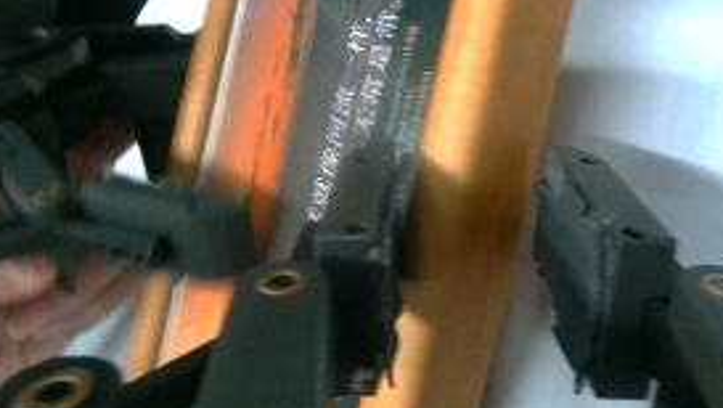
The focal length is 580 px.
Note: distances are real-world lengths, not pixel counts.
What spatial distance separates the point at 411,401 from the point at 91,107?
150 mm

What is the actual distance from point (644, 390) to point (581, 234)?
22 mm

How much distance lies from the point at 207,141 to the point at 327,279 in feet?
0.40

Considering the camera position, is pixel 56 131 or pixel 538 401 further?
pixel 56 131

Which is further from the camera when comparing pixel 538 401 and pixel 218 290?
pixel 218 290

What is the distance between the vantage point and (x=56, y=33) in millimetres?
202

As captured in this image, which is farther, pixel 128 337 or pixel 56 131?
pixel 128 337

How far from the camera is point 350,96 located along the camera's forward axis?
126mm

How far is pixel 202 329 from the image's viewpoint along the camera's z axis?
0.544 feet

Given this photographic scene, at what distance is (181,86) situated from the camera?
0.20 metres

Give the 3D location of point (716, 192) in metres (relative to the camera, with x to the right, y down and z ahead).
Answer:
(0.070, -0.002, 0.108)

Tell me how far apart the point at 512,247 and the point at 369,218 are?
3.0 cm

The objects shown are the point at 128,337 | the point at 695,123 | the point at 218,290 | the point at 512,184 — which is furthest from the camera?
the point at 128,337

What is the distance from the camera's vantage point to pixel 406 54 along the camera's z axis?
113 millimetres

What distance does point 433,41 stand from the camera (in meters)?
0.11

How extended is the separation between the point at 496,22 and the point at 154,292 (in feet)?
0.45

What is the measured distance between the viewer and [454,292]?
0.322 ft

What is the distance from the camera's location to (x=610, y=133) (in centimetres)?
12.9

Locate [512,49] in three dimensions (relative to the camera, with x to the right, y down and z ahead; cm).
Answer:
(2.6, -2.6, 9.5)

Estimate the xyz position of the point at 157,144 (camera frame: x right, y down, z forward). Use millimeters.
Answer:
(-72, -22, 212)

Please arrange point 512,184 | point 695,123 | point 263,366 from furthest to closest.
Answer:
point 695,123, point 512,184, point 263,366

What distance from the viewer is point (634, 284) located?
6.7cm
